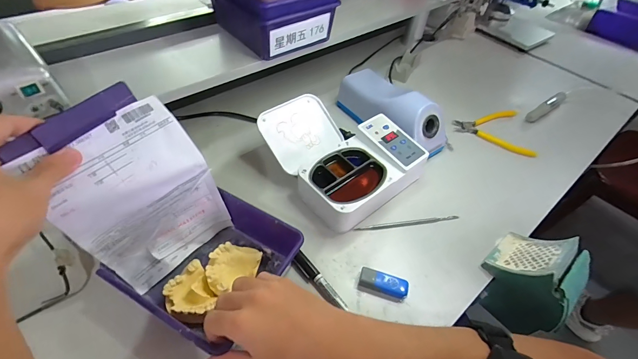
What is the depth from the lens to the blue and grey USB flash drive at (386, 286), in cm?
41.2
